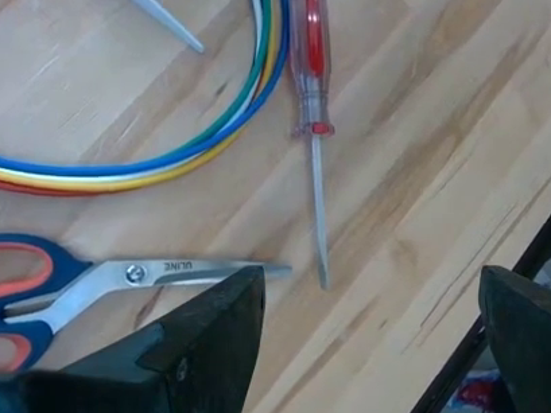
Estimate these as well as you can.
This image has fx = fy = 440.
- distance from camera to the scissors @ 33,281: 258 millimeters
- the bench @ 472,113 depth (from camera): 302 millimeters
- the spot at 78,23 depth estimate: 263 millimeters
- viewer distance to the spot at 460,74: 300 millimeters
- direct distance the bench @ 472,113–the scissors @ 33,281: 299 millimeters
